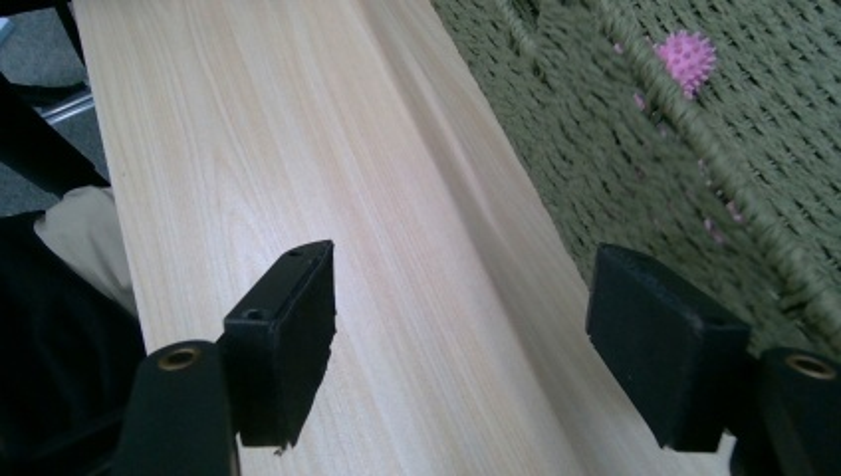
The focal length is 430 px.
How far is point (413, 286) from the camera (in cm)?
22.5
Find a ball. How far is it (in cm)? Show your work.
Position in the image: (689, 56)
Edges: (672, 33), (705, 78)
Span in the image = sqrt((705 - 672)^2 + (78 - 33)^2) = 56 px
Real span: about 2.8 cm
Depth = focal length * real span / span in the image = 430 * 2.8 / 56 = 21.5 cm
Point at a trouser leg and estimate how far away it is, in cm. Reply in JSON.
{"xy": [84, 238], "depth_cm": 34.5}
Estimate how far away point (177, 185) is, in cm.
26.4
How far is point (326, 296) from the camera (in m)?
0.093
